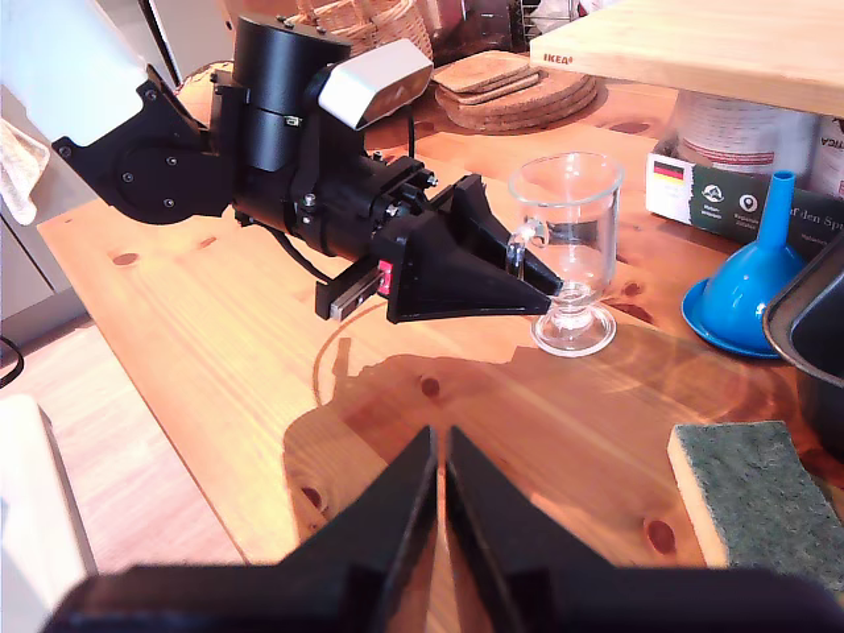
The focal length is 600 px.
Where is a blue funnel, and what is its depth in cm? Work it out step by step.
Location: (736, 296)
Edges: (731, 344), (787, 171)
Apparent size = sqrt((787 - 731)^2 + (344 - 171)^2) = 182 px
Physical size: about 10.4 cm
Distance from the camera = focal length * physical size / apparent size = 600 * 10.4 / 182 = 34.3 cm
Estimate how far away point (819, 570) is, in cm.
23.6
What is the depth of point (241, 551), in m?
0.333
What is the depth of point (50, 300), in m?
2.401
